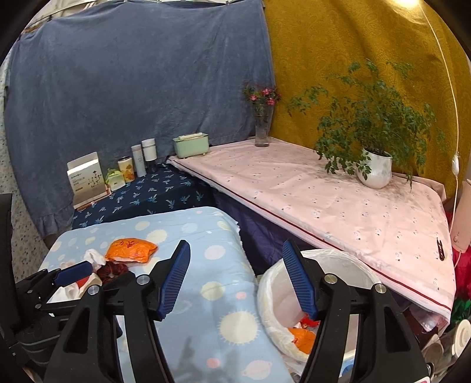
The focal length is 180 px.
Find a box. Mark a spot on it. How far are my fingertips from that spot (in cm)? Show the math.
Where the fingertips would meet: pixel (238, 248), depth ≈ 12.9 cm
Box: pixel (188, 145), depth ≈ 94.9 cm
Forward = object depth - fingertip depth = 94.9 - 12.9 = 82.0 cm
Right of the fingertips ≈ -26.5 cm
Down from the fingertips ≈ -32.2 cm
Distance = sqrt(forward^2 + right^2 + down^2) = sqrt(82.0^2 + (-26.5)^2 + (-32.2)^2) = 92.0 cm
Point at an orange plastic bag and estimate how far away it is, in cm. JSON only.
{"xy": [126, 249], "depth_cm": 36.7}
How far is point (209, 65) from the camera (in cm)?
92.1
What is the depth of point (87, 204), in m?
0.678
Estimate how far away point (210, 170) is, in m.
0.748
